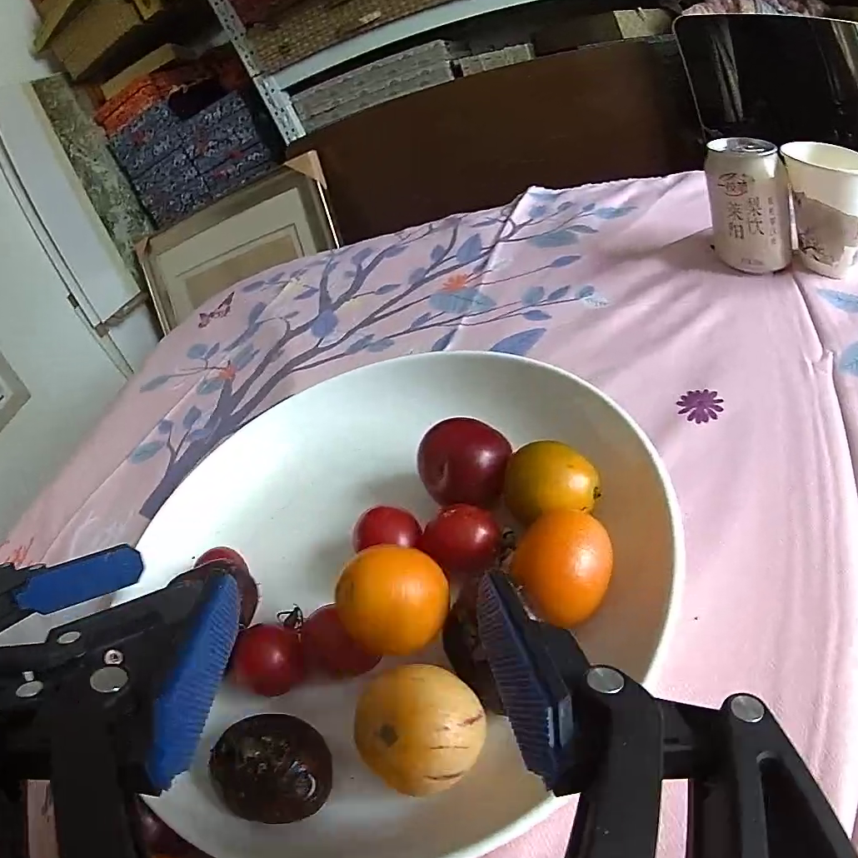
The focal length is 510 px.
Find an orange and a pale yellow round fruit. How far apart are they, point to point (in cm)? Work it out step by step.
Orange: pixel (391, 595), depth ≈ 16.6 cm
Pale yellow round fruit: pixel (419, 730), depth ≈ 12.8 cm
Gap across the image ≈ 3.1 cm
Depth gap = 16.6 - 12.8 = 3.8 cm
Straight-line distance = √(gap across the image² + depth gap²) = √(3.1² + 3.8²) = 4.9 cm
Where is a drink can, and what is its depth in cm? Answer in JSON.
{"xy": [747, 181], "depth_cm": 22.8}
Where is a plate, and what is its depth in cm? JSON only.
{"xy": [284, 489], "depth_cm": 28.9}
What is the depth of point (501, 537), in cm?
18.8
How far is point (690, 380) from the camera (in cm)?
23.1
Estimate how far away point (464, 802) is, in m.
0.126
